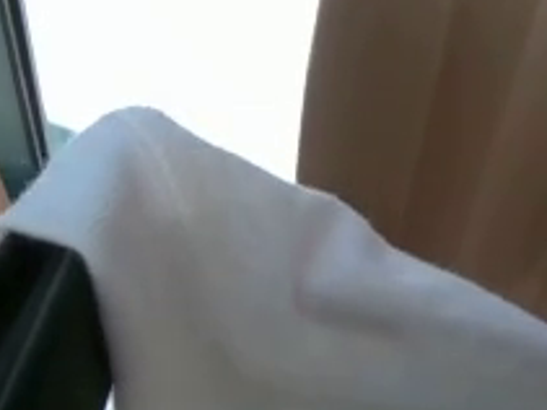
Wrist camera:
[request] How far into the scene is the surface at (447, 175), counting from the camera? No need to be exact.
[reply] about 87cm
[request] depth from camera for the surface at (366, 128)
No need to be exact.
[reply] about 88cm
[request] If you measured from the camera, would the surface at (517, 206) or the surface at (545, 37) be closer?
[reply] the surface at (545, 37)
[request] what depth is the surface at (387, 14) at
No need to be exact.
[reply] about 78cm
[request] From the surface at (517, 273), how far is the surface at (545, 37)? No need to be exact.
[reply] about 34cm
